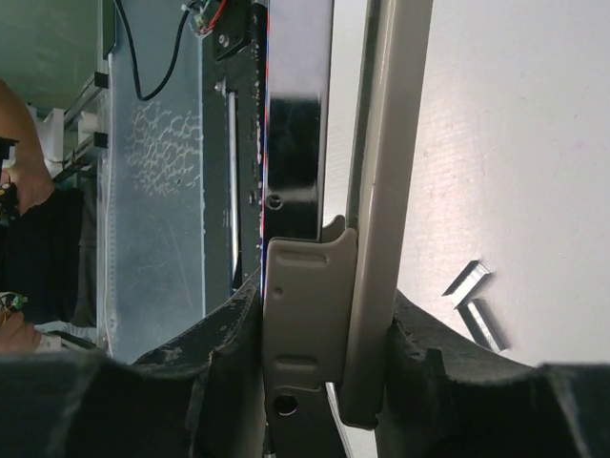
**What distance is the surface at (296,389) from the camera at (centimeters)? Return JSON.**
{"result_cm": 9.6}

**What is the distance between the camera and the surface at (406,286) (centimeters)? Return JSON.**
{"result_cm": 30.4}

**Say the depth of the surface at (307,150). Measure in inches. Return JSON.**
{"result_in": 3.7}

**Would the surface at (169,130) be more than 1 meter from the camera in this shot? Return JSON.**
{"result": false}

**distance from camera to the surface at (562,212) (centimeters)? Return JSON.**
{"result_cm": 22.5}

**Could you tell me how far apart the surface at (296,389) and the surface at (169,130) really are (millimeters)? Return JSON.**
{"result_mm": 585}

